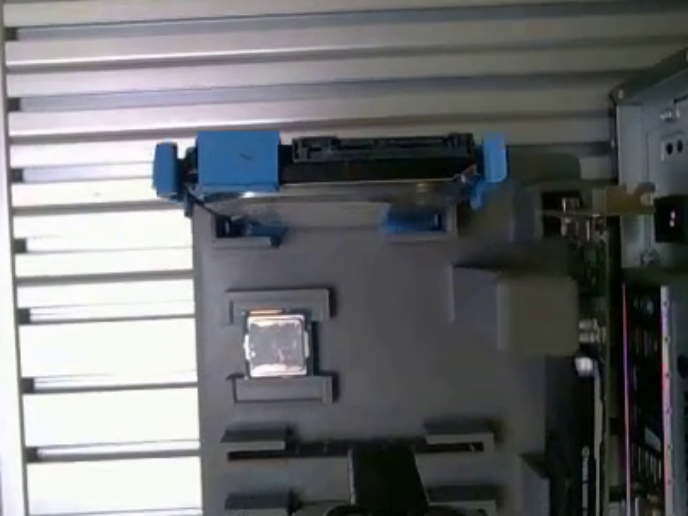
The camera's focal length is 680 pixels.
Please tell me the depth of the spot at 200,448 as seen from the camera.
It's roughly 15 in from the lens.
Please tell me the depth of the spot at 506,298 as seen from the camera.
It's roughly 9 in from the lens.
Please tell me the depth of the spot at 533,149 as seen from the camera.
It's roughly 15 in from the lens.
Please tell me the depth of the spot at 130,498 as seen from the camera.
It's roughly 15 in from the lens.
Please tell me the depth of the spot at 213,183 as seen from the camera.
It's roughly 9 in from the lens.
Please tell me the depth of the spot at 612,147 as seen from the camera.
It's roughly 15 in from the lens.
